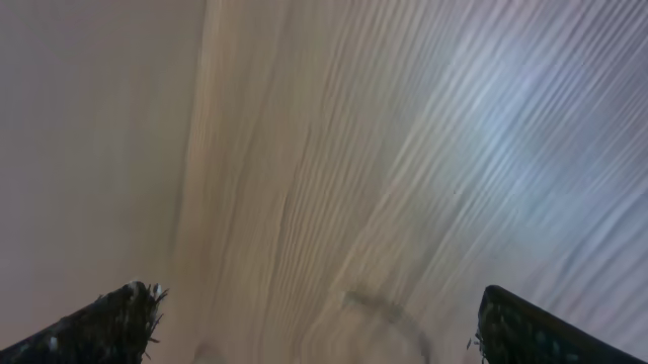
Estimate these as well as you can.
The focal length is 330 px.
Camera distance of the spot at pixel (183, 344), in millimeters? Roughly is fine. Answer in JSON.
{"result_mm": 745}
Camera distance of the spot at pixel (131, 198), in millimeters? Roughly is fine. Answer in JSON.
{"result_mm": 589}
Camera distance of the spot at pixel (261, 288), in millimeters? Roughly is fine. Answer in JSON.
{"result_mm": 522}
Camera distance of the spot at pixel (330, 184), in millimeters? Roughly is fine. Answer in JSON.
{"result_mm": 398}
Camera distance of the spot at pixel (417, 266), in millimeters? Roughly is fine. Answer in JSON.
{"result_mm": 344}
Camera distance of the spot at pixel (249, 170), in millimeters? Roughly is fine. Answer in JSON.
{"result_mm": 490}
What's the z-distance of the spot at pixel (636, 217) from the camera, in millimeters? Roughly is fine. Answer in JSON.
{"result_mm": 231}
